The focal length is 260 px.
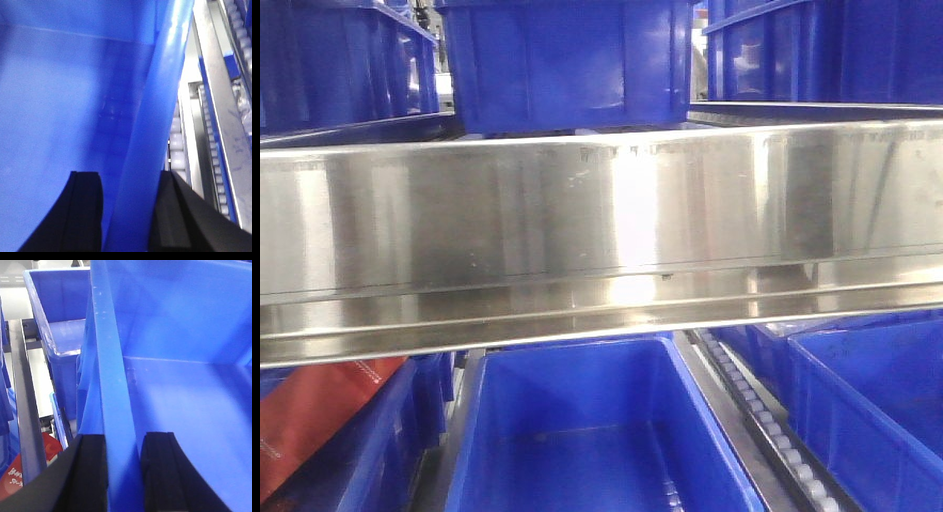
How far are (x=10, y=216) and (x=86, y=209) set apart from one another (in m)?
0.204

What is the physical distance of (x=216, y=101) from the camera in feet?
1.468

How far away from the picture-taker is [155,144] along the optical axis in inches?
4.40

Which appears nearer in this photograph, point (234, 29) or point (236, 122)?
point (236, 122)

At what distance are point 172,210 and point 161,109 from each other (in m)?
0.047

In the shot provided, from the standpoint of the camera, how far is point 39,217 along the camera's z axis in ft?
0.828

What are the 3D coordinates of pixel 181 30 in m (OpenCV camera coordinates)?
(0.033, -0.056, 0.152)

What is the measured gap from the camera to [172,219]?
3.35 inches

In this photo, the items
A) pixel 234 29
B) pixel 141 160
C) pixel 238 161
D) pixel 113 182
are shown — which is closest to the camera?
pixel 141 160

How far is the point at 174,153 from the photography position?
1.560 ft

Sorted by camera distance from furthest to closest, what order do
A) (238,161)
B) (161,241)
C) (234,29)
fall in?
1. (234,29)
2. (238,161)
3. (161,241)

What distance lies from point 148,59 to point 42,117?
5.89 inches

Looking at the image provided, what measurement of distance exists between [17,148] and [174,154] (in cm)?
28.3

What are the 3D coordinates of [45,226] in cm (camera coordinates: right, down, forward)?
(-2.3, 2.9, 7.7)

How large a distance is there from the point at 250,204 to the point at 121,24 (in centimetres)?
27.3

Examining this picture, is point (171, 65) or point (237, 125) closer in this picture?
point (171, 65)

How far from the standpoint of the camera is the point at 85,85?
308 millimetres

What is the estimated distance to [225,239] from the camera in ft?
0.226

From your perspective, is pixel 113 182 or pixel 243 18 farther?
pixel 243 18

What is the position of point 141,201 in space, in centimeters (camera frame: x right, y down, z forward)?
(0.6, 2.8, 9.8)

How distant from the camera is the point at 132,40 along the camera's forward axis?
1.104 feet

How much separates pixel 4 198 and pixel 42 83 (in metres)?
0.135

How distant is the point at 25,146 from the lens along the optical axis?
28.2 centimetres
